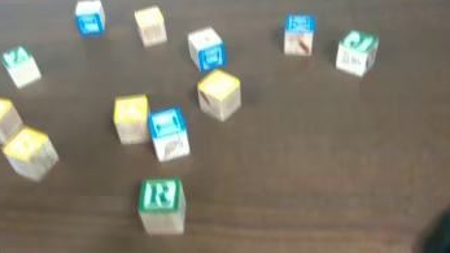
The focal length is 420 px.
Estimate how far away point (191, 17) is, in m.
0.56
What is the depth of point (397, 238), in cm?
30.6
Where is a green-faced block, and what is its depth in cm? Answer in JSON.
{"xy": [160, 196], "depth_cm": 32.1}
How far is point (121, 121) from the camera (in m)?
0.39
